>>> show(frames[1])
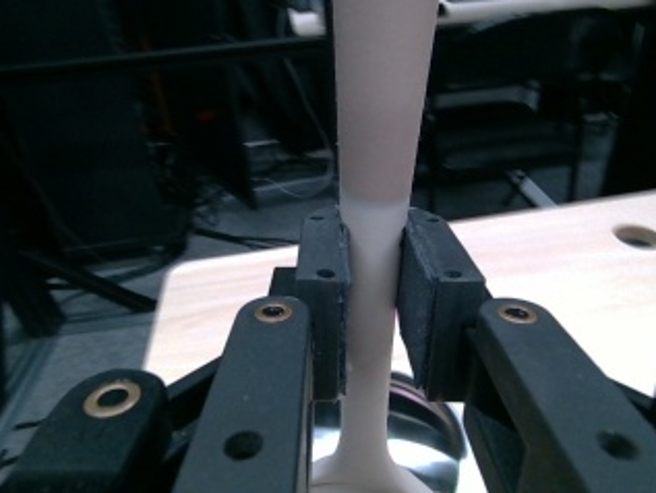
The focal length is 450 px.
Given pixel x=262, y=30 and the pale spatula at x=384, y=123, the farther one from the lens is pixel x=262, y=30.
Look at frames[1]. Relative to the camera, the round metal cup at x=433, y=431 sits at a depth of 329 millimetres.
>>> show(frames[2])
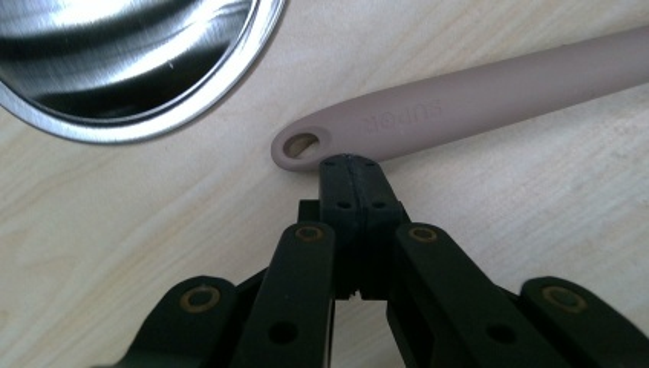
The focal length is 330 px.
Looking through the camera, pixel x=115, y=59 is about 124 millimetres away.
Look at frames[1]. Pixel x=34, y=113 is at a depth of 1347 millimetres.
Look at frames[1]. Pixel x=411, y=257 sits 93 millimetres from the camera.
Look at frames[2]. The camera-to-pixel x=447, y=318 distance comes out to 52 millimetres.
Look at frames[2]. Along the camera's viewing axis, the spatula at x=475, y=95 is 102 millimetres out.
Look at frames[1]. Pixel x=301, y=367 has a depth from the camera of 62 millimetres.
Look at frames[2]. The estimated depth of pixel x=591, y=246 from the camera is 111 millimetres.
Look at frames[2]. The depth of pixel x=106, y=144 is 129 millimetres.
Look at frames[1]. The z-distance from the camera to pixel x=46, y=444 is 53 millimetres.
